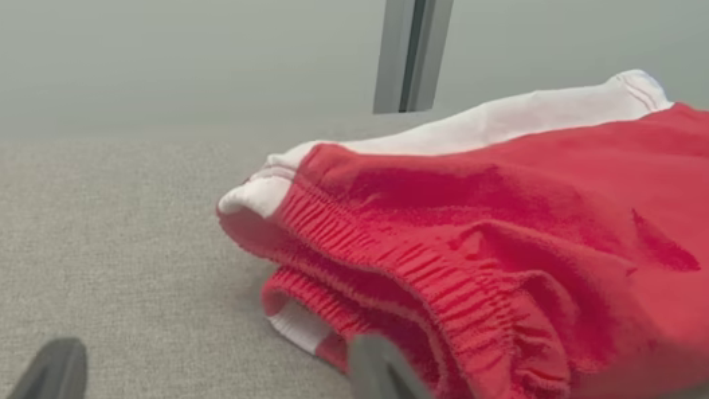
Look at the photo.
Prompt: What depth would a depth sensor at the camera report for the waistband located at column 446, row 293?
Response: 16.1 cm

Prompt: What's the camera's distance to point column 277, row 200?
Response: 19.6 cm

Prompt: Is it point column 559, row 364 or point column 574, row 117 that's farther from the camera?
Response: point column 574, row 117

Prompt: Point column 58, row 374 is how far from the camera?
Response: 8.1 cm

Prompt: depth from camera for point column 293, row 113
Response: 73.7 cm

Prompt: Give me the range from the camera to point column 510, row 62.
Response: 78.2 cm

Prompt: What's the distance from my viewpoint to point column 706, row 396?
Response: 21.1 cm

